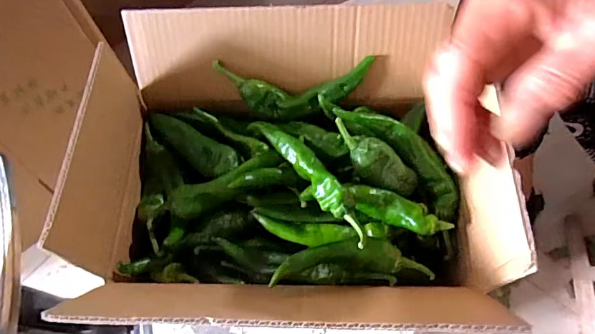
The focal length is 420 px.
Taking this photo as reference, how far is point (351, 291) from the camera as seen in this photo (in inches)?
12.51

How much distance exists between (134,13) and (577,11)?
326 mm

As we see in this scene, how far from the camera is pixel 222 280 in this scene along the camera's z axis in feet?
1.213

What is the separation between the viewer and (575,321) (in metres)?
0.626

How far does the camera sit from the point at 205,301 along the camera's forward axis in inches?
11.33

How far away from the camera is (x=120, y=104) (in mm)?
410

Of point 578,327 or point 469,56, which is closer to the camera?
point 469,56

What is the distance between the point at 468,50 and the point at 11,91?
590mm

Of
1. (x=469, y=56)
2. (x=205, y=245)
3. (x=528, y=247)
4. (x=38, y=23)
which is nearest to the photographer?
(x=469, y=56)

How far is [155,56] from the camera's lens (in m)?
0.389

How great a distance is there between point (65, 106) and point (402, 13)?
0.490m

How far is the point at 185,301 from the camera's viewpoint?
0.951ft

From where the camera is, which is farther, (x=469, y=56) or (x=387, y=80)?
(x=387, y=80)

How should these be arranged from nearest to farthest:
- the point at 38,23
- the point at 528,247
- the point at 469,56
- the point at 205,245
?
the point at 469,56 < the point at 528,247 < the point at 205,245 < the point at 38,23

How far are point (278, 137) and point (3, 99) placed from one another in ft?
1.444

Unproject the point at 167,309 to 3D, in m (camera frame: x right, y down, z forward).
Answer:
(-0.083, 0.091, 0.269)

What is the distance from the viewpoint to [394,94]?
40.9cm

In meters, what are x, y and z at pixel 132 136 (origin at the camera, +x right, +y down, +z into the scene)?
(-0.163, -0.030, 0.413)

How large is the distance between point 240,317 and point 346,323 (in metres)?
0.062

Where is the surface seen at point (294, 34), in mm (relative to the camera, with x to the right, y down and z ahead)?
(-3, -118, 377)

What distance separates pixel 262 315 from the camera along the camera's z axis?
25.5 cm

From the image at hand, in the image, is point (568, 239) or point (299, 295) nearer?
point (299, 295)

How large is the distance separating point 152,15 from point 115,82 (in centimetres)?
8.2
